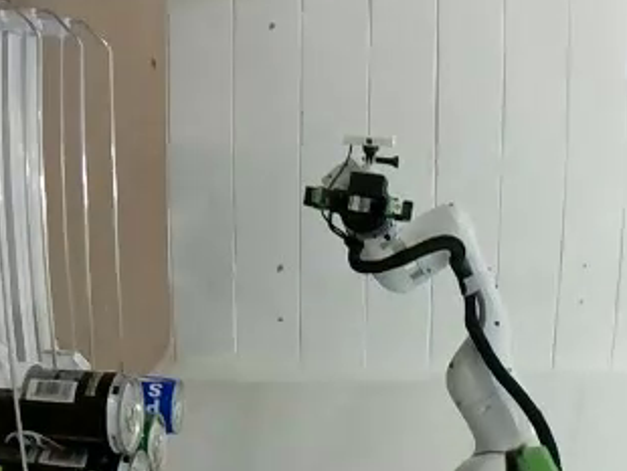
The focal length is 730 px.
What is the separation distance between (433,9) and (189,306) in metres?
1.107

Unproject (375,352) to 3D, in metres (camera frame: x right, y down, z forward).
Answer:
(0.180, 0.344, 2.126)

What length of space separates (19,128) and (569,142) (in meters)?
1.728

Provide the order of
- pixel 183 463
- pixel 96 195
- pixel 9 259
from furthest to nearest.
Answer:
1. pixel 183 463
2. pixel 96 195
3. pixel 9 259

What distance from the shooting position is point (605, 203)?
2021 millimetres

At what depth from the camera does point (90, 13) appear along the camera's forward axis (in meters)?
0.754

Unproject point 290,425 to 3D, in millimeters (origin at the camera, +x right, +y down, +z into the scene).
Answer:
(-72, 572, 2156)

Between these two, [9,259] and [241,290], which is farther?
[241,290]

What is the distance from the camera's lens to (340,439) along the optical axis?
2.155 m

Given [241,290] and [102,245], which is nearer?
[102,245]

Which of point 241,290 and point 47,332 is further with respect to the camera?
point 241,290

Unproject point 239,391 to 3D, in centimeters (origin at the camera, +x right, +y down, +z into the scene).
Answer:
(-22.1, 46.3, 214.5)

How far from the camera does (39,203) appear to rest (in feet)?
2.125

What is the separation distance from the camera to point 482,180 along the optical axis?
2.033 m

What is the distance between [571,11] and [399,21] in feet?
1.647

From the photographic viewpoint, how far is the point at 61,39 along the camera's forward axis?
68.3cm

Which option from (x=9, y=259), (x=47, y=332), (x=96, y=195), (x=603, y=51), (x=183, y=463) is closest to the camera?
(x=9, y=259)

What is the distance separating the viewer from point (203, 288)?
2.118 metres

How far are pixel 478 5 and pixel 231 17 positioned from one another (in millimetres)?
694

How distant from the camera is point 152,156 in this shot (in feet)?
3.406

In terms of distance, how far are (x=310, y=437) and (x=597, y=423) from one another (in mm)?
881

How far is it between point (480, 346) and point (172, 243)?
123.4 centimetres

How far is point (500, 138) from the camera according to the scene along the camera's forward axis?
2.011 metres
